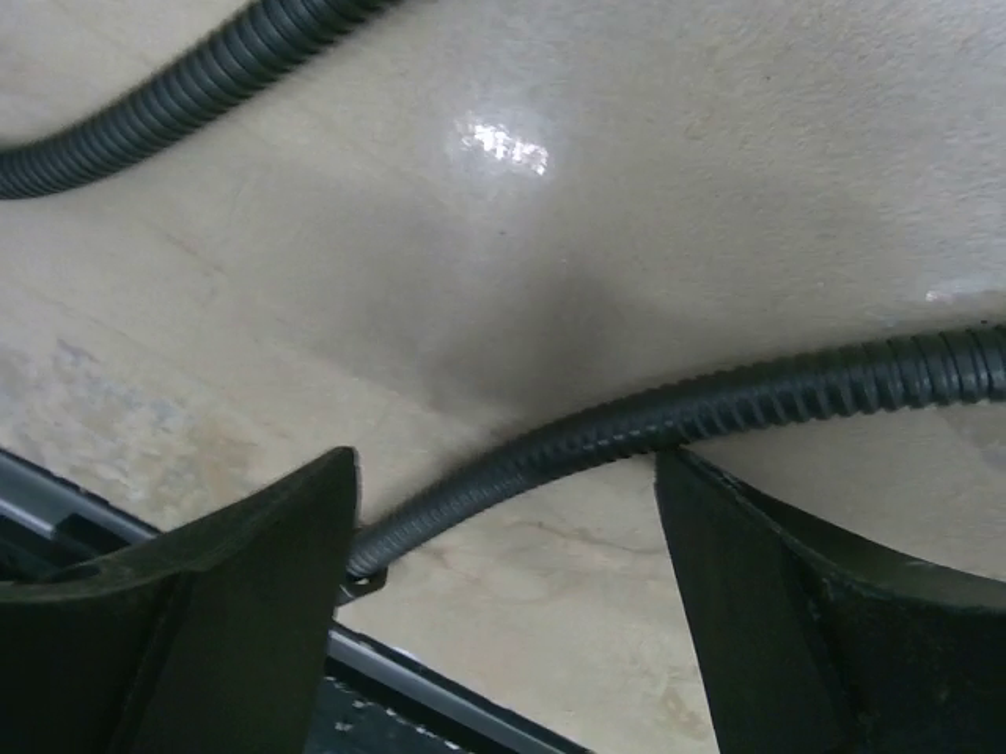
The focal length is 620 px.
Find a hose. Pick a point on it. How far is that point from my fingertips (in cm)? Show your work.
Where the fingertips would meet: at (509, 461), depth ≈ 14.9 cm
Hose: at (274, 35), depth ≈ 11.9 cm
Forward = object depth − fingertip depth = 11.9 − 14.9 = -3.0 cm
Right of the fingertips ≈ -4.6 cm
Down from the fingertips ≈ -8.6 cm
Distance = √(forward² + right² + down²) = √((-3.0)² + (-4.6)² + (-8.6)²) = 10.2 cm
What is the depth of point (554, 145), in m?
0.123
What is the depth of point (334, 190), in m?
0.146
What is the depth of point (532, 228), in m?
0.134
